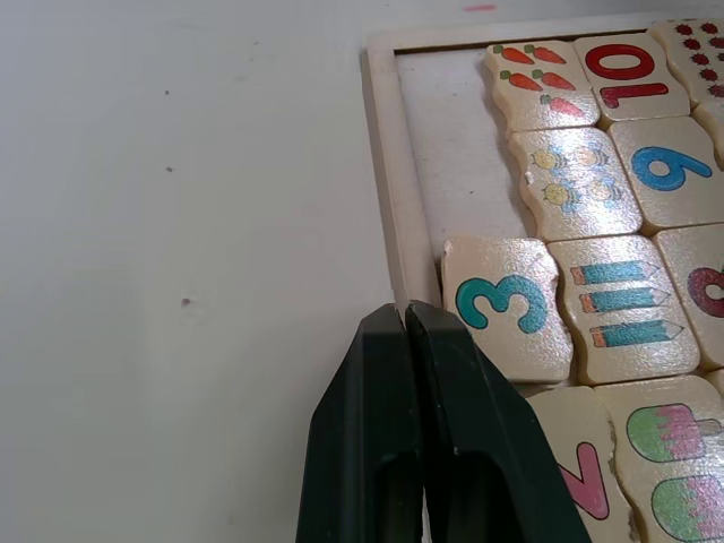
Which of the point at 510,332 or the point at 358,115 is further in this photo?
the point at 358,115

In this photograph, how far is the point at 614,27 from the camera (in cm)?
15.4

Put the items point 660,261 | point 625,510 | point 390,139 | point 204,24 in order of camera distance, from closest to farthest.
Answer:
point 625,510
point 660,261
point 390,139
point 204,24

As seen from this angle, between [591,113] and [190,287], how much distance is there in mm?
127

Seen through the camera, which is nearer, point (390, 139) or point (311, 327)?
point (311, 327)

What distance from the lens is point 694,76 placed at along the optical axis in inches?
5.55

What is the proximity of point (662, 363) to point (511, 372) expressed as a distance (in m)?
0.036

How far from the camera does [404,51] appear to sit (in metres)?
0.154

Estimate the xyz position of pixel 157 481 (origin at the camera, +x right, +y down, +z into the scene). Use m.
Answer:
(-0.045, 0.047, 0.098)

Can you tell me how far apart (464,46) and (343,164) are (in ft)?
0.208

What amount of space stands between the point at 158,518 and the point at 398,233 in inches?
3.41

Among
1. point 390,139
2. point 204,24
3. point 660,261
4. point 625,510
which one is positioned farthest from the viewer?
point 204,24

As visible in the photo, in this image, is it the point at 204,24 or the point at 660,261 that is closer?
the point at 660,261

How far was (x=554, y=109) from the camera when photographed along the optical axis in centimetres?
13.6

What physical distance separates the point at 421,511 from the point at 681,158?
12.5 cm

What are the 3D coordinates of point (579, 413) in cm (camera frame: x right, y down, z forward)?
(4.9, 3.2, 9.9)

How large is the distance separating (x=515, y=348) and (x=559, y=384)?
1.3 centimetres

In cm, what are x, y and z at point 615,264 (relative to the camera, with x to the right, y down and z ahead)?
(6.5, -0.1, 11.4)

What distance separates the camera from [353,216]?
4.97 inches

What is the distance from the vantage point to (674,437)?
0.097m

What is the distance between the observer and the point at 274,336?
112 millimetres

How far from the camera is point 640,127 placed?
0.435 feet

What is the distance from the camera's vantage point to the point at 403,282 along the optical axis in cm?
11.5
